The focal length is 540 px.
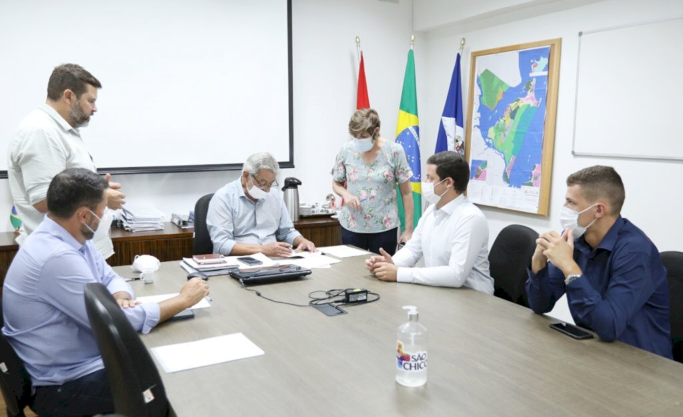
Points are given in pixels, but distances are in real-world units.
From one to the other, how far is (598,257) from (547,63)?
2497 millimetres

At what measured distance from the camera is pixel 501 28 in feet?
14.5

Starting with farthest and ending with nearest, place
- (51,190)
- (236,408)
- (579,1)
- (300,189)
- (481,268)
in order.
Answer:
1. (300,189)
2. (579,1)
3. (481,268)
4. (51,190)
5. (236,408)

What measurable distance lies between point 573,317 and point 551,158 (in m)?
2.42

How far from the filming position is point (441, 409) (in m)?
1.35

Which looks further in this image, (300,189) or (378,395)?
(300,189)

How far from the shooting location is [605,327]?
1759 mm

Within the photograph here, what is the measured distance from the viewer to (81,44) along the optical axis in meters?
3.78

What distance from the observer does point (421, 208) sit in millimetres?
5059

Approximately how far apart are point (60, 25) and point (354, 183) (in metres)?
2.29

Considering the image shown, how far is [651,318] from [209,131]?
3375mm

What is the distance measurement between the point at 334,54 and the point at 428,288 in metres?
3.01

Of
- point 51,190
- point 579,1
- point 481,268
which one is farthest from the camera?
point 579,1

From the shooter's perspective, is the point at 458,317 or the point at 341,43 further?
the point at 341,43

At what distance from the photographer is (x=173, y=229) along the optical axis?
12.8 feet

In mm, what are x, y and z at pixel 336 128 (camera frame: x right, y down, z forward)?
(-46, -732, 4965)

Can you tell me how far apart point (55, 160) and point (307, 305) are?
1424mm

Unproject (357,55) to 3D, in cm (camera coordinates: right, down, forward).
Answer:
(14, -140, 498)

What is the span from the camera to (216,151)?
14.3 feet

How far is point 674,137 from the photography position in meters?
3.27

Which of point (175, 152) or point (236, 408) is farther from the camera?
point (175, 152)

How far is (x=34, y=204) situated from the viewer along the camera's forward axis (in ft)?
8.32

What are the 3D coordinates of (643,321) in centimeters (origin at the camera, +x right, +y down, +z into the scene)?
(105, 39, 188)
